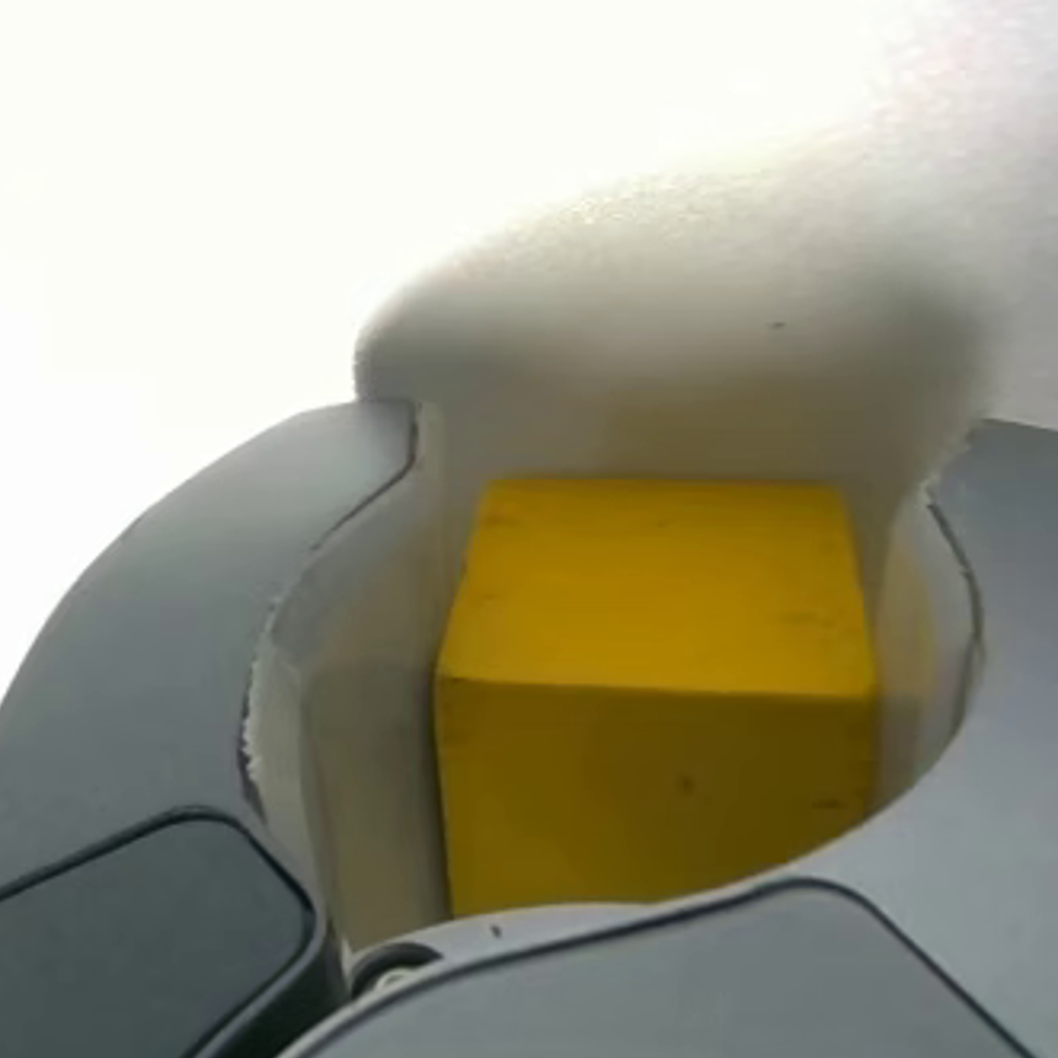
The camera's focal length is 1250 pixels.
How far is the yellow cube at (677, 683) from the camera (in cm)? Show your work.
Real size ≈ 3.7 cm
Opposite edges: (436, 701), (873, 669)
Size in the image = √((873 − 436)² + (701 − 669)²) = 438 px
Distance = focal length × real size / size in the image = 1250 × 3.7 / 438 = 10.6 cm
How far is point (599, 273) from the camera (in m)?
0.126
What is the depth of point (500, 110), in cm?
11.9
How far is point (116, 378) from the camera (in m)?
0.141
